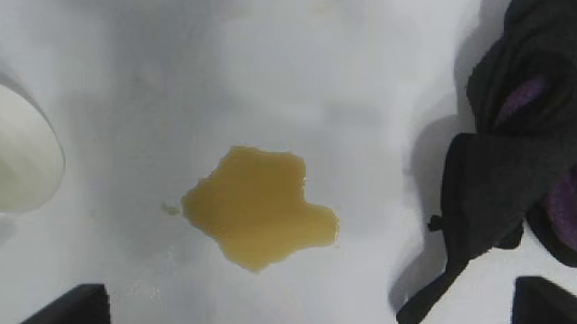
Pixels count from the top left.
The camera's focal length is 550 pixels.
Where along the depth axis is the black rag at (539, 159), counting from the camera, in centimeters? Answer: Approx. 19.6 cm
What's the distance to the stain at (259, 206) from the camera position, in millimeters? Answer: Approx. 270 mm
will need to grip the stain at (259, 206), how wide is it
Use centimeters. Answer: Approx. 5.9 cm
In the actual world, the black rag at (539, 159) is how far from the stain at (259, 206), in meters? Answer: Approx. 0.130 m
